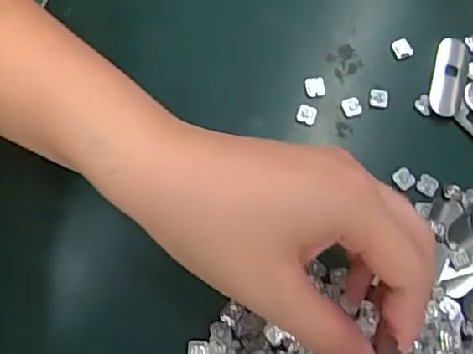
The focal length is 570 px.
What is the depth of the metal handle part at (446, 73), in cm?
33.2
